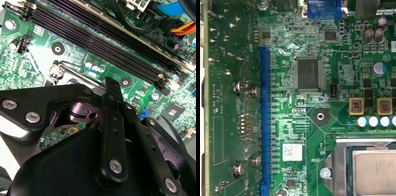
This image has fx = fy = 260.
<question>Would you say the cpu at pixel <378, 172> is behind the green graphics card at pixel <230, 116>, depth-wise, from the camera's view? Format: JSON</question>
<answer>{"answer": true}</answer>
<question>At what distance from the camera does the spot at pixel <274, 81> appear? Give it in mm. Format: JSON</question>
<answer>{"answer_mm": 182}</answer>
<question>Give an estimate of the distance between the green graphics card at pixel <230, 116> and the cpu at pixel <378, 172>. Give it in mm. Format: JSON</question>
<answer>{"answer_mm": 97}</answer>
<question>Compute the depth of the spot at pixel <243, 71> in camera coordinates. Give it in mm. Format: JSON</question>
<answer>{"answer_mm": 144}</answer>
